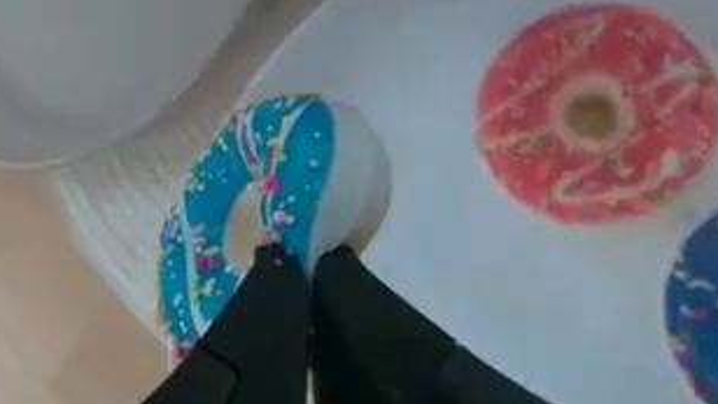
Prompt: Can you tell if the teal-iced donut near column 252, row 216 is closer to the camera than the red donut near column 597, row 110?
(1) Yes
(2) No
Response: 1

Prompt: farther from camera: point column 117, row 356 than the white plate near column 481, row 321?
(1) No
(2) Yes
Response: 2

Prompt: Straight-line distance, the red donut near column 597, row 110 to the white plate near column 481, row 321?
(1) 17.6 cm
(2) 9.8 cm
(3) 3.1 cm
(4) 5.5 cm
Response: 4

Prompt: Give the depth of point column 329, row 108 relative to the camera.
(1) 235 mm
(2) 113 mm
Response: 2

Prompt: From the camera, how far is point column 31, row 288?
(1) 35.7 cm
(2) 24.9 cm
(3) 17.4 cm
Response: 2

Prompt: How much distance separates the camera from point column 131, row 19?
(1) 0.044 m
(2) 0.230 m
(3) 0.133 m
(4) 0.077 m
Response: 2

